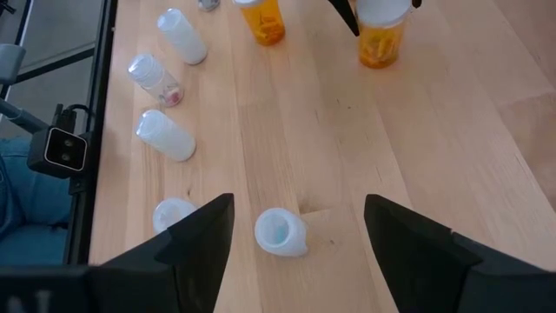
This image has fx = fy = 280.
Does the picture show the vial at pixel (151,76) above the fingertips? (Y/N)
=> Y
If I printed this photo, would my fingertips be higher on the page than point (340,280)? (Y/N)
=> Y
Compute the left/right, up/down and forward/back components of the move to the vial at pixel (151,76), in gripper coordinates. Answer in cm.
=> left by 14.6 / up by 3.0 / forward by 21.7
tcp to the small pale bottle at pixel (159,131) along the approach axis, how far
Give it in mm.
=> 160
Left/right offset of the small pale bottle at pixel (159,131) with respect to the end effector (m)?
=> left by 0.122
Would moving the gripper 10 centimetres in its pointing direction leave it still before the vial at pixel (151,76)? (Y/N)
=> Y
